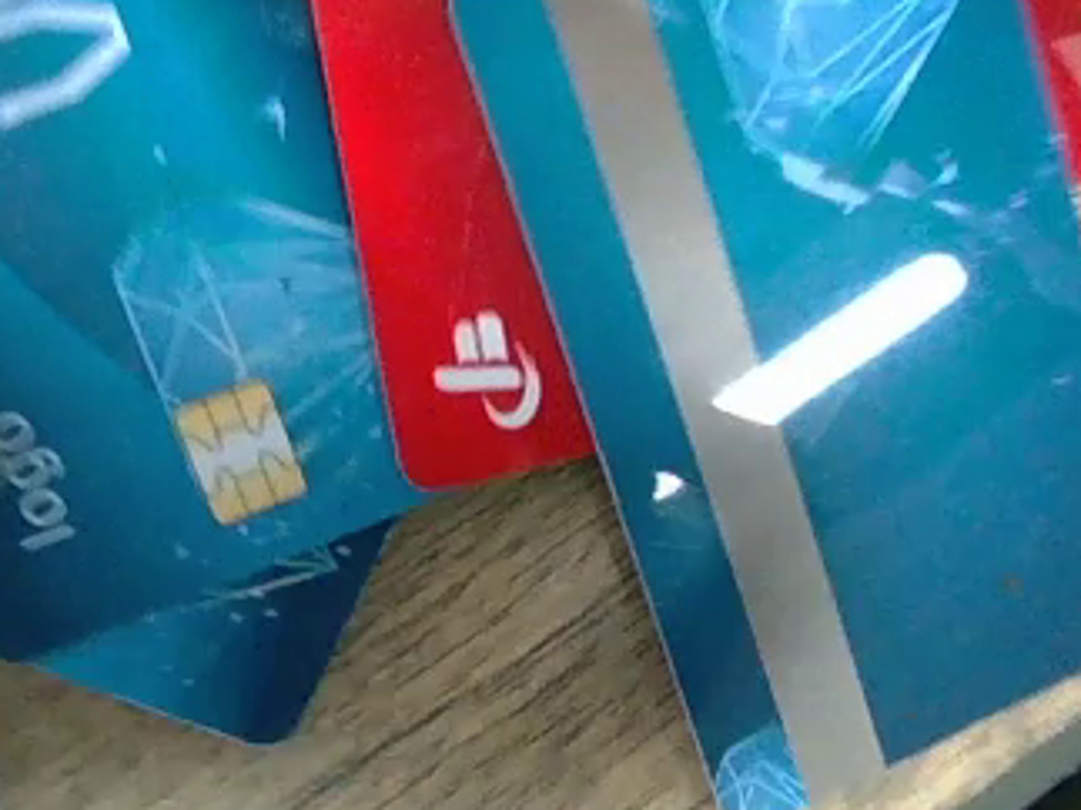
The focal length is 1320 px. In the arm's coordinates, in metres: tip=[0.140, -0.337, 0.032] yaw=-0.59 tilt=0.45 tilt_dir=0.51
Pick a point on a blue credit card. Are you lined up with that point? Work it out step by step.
Blue credit card: pixel (768, 112)
Where the gripper would land: (498, 608)
Gap right in the picture ≈ 0.025 m
Gap up in the picture ≈ 0.047 m
Picture right, in the arm's axes = (cos(yaw), sin(yaw)) = (cos(-0.59), sin(-0.59)) = (0.831, -0.556)
Picture up, in the arm's axes = (-sin(yaw), cos(yaw)) = (0.556, 0.831)
Move = gap right * picture right + gap up * picture up = 0.025 * (0.831, -0.556) + 0.047 * (0.556, 0.831) = (0.047, 0.025) m
New position = tip + move = (0.140, -0.337) + (0.047, 0.025) = (0.187, -0.312) m
Distance to move = sqrt(0.047^2 + 0.025^2) = 0.053 m
Lined up (within 0.02 m)? 0.053 >= 0.02, so no
